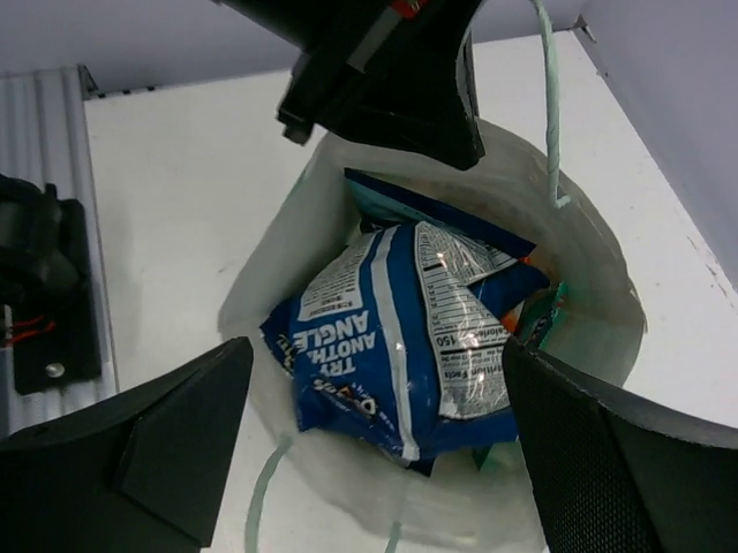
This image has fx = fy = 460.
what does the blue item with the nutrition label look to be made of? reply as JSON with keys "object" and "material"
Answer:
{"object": "blue item with nutrition label", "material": "thin plastic film"}
Relative to the camera, is the blue-and-white packet at (381, 311) nearer than point (698, 230)? (yes/no)
Answer:
yes
Find out if point (486, 277) is farther than 400 millimetres from the camera
(yes/no)
Answer:
no
Is point (77, 289) nearer to the camera than point (429, 255), or the other way round? Answer in a sentence.
Answer:
Point (429, 255) is the nearer one.
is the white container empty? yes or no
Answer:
No, there are things inside.
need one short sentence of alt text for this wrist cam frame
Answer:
A robot gripper hovers over a whitish container holding blue snack packets.
Which of these two is further from the camera: the snacks at (404, 380), point (630, 269)? Answer in a sentence.
Answer:
It's point (630, 269).
